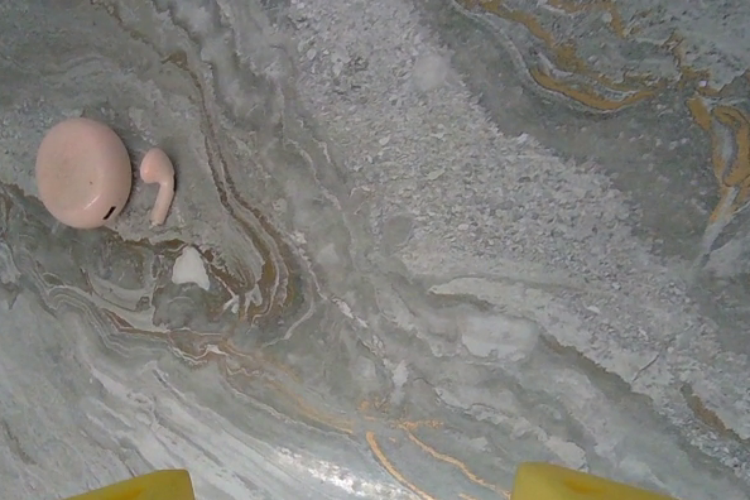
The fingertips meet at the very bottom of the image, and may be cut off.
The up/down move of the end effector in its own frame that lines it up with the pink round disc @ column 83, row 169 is 1.3 in up.
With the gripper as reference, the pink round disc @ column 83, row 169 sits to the left.
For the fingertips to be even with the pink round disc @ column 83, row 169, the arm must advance 5.9 in.
